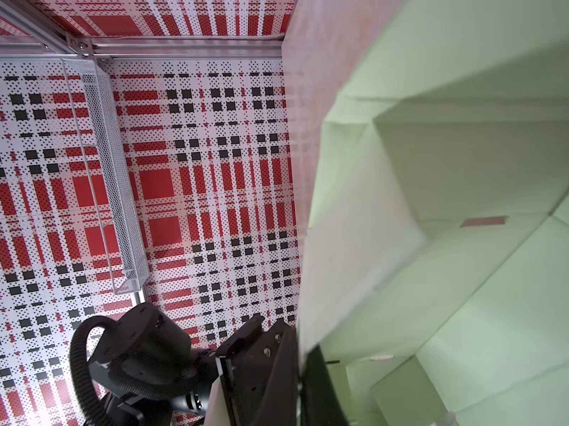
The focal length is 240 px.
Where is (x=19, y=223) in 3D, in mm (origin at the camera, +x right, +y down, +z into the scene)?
(-605, 21, 576)

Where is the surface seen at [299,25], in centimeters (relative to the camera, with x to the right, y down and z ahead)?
(2.7, -30.3, 40.5)

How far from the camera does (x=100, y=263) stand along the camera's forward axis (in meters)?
0.619

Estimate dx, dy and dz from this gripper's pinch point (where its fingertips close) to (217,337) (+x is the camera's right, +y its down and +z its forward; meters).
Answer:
(-0.193, 0.288, 0.614)

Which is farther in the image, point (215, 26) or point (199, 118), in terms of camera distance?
point (199, 118)

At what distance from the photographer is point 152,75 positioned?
1.880ft

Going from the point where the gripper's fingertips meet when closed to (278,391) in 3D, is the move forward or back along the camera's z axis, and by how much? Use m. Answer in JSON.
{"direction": "back", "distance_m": 0.031}

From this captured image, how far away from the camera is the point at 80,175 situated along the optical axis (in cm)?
58.1

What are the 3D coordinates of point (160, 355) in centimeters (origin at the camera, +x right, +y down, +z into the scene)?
(-11.4, 12.4, 23.1)

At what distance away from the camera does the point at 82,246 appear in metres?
0.607

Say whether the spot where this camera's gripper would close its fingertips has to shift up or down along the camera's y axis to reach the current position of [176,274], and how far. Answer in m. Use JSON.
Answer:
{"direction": "down", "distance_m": 0.107}

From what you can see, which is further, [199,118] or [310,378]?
[199,118]

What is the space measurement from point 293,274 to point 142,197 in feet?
1.468

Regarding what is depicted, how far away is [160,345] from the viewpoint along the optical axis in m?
0.231

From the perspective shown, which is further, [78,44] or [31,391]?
[31,391]

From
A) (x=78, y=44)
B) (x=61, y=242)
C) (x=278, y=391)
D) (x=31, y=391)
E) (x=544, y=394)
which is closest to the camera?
(x=278, y=391)

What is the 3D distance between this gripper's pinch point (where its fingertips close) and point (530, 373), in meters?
0.134

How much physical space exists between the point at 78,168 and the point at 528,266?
770 millimetres

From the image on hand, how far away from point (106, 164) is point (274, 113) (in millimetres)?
410

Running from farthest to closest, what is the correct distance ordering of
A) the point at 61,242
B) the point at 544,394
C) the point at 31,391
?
1. the point at 31,391
2. the point at 61,242
3. the point at 544,394

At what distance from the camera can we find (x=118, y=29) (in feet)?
1.637

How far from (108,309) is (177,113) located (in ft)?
1.648

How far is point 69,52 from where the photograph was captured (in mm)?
505

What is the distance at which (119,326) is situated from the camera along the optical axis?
0.788 ft

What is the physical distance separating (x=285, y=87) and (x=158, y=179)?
14.90 inches

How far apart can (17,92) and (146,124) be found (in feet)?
0.822

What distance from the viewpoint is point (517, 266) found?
0.407ft
